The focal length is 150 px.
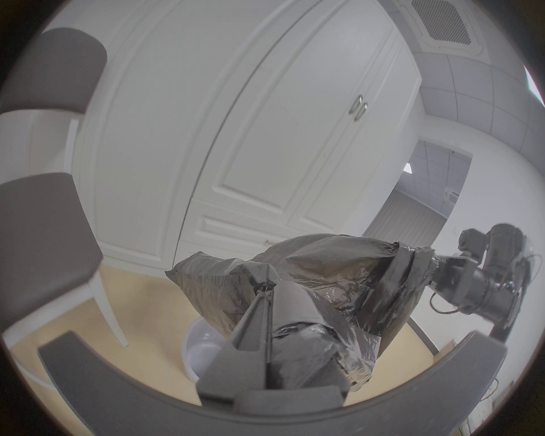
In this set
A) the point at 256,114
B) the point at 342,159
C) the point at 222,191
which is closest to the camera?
the point at 256,114

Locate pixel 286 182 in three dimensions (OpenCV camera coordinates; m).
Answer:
(0.052, -0.137, 0.536)

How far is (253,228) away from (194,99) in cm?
47.6

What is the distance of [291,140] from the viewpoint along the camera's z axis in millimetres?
454

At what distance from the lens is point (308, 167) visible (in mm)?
538

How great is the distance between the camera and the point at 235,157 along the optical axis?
42.0cm

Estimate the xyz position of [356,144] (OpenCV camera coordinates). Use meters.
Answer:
(0.378, -0.331, 0.558)

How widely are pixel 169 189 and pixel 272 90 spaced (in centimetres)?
42.6

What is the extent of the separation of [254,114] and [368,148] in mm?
567

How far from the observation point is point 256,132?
402 mm

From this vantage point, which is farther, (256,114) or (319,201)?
(319,201)

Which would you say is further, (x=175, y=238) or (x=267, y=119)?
(x=175, y=238)

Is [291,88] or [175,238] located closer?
[291,88]

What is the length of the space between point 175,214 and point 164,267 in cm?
27.4

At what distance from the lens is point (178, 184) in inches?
15.49

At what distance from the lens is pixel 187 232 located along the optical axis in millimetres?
487

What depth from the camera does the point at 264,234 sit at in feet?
2.054

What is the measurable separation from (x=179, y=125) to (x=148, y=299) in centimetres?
64.1

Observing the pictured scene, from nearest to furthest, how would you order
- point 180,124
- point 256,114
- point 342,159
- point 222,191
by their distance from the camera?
point 180,124
point 256,114
point 222,191
point 342,159

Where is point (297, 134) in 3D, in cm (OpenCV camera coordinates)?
(8.4, -28.3, 45.0)

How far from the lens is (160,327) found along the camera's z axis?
0.379 m

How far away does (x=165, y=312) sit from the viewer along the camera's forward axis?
1.441 ft

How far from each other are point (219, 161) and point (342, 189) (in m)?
0.564
